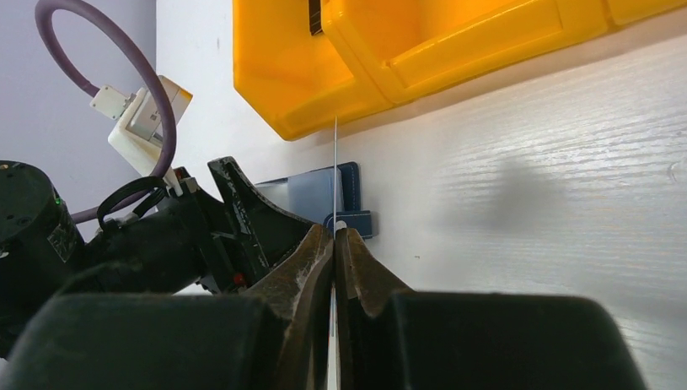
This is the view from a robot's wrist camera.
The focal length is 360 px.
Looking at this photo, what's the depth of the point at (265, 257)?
Around 9.5 inches.
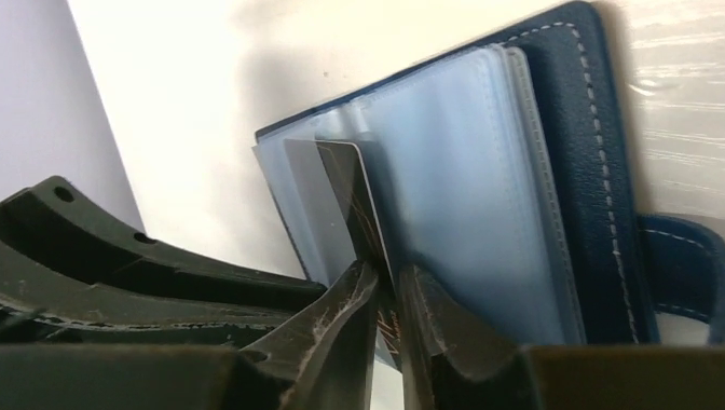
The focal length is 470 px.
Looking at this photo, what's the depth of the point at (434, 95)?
Around 4.6 inches.
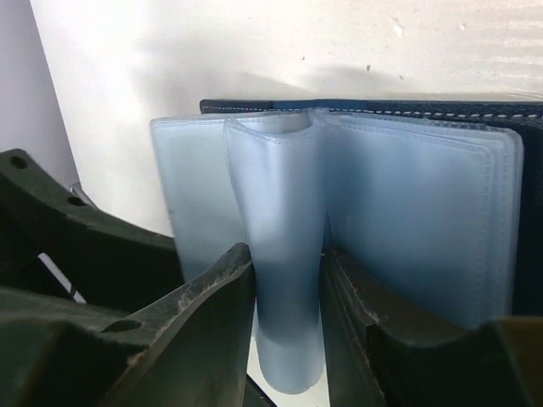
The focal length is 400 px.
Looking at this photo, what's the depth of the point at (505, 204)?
Around 3.5 inches.
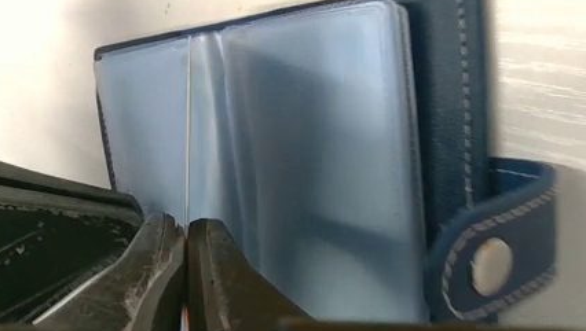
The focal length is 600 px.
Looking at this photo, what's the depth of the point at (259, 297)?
Around 3.6 inches.
